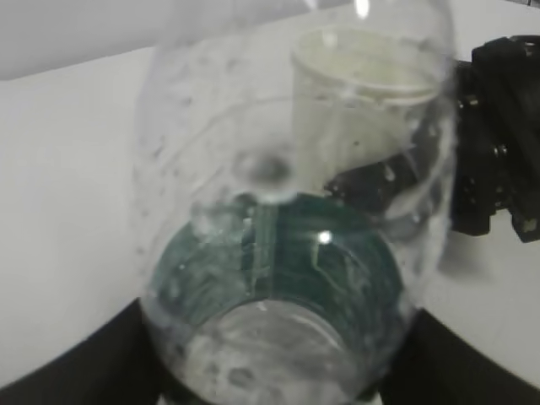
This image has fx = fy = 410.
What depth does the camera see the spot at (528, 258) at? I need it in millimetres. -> About 210 millimetres.
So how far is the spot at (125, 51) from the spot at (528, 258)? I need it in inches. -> About 15.4 inches.
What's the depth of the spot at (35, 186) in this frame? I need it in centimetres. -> Depth: 24.2 centimetres.
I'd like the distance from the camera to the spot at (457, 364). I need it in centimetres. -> I'd say 7.8 centimetres.
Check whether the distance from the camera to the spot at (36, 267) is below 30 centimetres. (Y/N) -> Y.
